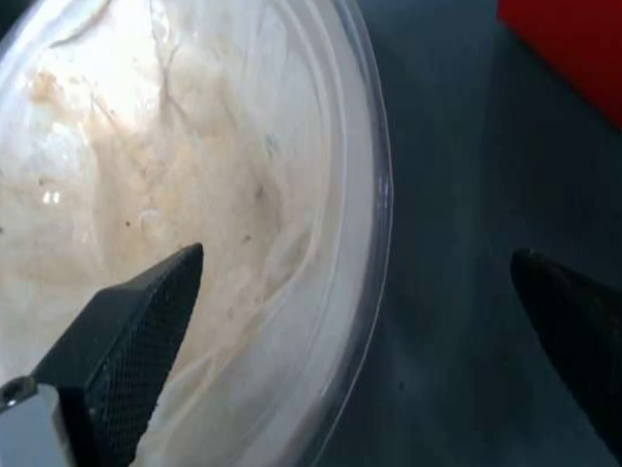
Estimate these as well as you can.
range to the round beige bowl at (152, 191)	18.2 centimeters
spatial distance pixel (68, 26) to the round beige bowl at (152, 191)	7.3 centimeters
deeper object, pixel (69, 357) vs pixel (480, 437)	pixel (480, 437)
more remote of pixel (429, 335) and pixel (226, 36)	pixel (226, 36)
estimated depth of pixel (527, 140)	15.0 centimeters
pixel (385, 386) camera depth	13.4 centimeters
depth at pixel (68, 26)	18.4 centimeters
